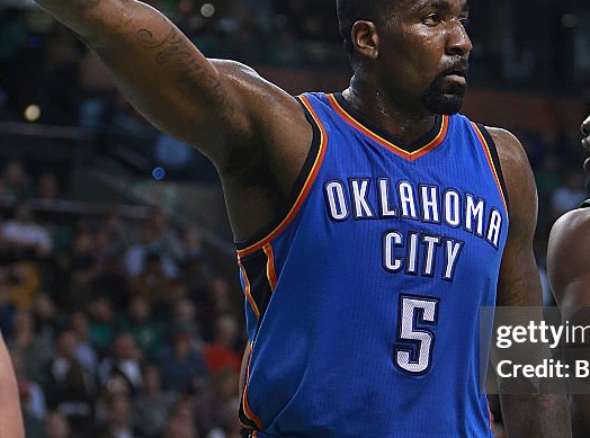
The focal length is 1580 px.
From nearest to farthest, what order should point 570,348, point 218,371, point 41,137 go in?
1. point 570,348
2. point 218,371
3. point 41,137

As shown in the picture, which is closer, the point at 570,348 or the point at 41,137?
the point at 570,348

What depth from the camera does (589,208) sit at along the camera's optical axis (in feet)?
13.3

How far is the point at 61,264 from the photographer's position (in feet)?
47.3

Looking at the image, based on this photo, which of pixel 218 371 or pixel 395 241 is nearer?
pixel 395 241

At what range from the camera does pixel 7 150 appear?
685 inches

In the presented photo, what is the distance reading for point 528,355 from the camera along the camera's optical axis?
12.5 ft

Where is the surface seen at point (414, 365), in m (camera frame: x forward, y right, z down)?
(3.42, 0.26, 0.32)

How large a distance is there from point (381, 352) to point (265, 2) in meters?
21.2

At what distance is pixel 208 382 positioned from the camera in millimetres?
12875

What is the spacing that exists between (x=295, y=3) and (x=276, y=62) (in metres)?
4.80

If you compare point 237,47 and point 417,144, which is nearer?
point 417,144

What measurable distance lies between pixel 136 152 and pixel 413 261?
15.5 meters

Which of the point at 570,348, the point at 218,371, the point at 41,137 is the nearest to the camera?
the point at 570,348

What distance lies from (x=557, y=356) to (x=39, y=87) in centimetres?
1533

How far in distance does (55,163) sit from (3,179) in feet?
6.33

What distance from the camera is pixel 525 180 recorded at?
3.81 metres

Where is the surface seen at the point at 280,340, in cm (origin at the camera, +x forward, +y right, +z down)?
(343, -3, 26)

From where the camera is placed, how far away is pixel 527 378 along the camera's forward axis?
3.82 metres

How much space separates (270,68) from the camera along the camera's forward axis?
70.8 ft

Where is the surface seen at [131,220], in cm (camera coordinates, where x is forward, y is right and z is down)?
(1669, -172, 1)

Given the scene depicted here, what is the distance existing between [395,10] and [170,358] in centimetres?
966

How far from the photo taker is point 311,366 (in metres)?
3.39
